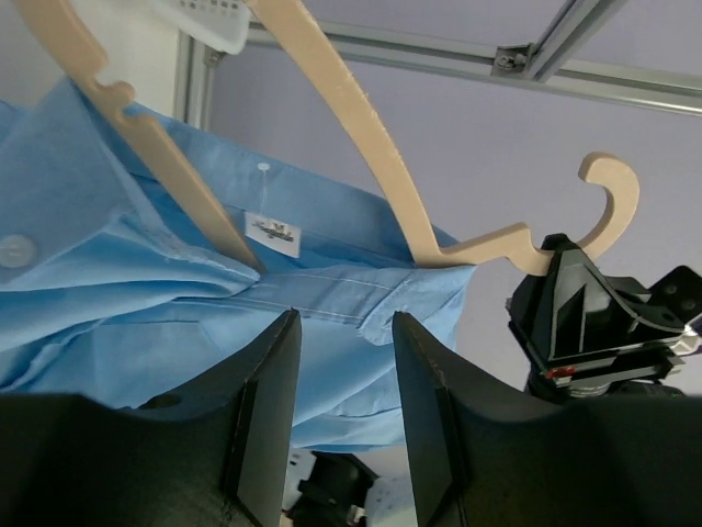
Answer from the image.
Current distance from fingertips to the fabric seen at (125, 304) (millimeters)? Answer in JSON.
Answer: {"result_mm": 106}
